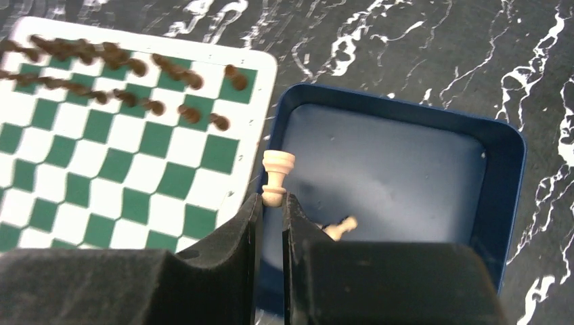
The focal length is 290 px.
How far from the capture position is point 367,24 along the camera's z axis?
0.290 metres

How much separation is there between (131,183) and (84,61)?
0.155 m

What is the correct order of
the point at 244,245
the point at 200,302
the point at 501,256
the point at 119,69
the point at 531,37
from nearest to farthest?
the point at 200,302 < the point at 244,245 < the point at 501,256 < the point at 531,37 < the point at 119,69

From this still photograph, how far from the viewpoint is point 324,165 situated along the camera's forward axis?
280 mm

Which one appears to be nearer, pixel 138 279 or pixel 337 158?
pixel 138 279

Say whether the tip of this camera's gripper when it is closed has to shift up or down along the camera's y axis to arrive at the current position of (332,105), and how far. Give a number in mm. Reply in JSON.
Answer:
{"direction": "up", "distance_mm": 74}

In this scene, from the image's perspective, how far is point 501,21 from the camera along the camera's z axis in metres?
0.270

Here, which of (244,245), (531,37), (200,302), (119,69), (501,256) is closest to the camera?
(200,302)

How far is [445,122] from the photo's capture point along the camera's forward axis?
24.5 cm

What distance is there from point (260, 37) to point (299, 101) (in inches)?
3.48

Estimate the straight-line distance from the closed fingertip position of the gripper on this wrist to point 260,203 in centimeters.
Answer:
1.6

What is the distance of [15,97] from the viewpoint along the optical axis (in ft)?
1.140

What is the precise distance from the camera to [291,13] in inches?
11.97

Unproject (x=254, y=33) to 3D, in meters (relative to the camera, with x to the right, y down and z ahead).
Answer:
(-0.034, -0.139, 0.308)

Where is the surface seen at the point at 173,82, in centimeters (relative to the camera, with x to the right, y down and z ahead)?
(-12.3, -9.0, 31.6)

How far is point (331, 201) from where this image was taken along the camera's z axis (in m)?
0.275

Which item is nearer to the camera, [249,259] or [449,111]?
[249,259]

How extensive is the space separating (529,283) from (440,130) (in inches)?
5.81

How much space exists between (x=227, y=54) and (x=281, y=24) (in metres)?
0.065

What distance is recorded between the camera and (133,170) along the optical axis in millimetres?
312

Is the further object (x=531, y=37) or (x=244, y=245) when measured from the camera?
(x=531, y=37)

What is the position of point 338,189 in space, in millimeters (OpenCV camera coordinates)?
(48, 22, 275)

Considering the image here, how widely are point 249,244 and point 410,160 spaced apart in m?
0.214

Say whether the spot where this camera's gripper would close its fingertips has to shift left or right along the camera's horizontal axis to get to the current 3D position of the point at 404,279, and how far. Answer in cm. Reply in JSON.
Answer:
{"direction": "right", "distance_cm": 2.1}

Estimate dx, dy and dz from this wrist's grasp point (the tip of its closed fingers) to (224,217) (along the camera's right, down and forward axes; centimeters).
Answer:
(-5.5, 3.3, 14.1)

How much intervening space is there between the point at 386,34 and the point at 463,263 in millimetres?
299

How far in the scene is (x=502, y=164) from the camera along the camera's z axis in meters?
0.230
